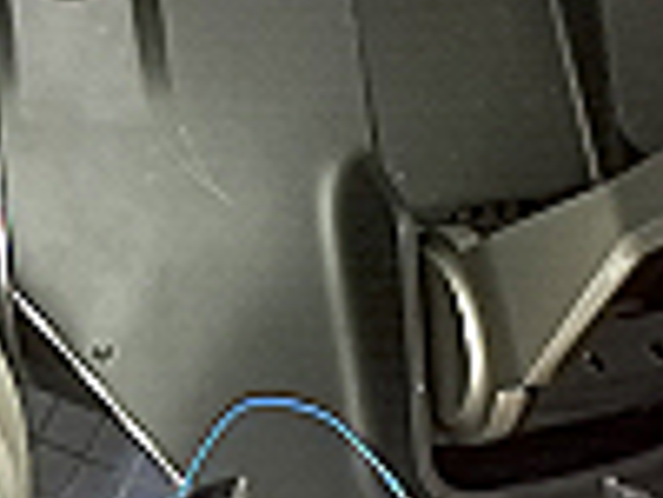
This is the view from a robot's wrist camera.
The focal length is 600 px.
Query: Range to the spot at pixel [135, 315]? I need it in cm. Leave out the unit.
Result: 33.6
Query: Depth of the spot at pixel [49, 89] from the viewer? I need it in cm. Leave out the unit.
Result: 33.6
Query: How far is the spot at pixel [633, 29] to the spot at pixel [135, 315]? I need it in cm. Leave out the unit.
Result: 40.6
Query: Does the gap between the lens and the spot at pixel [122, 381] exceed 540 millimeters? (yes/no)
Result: no
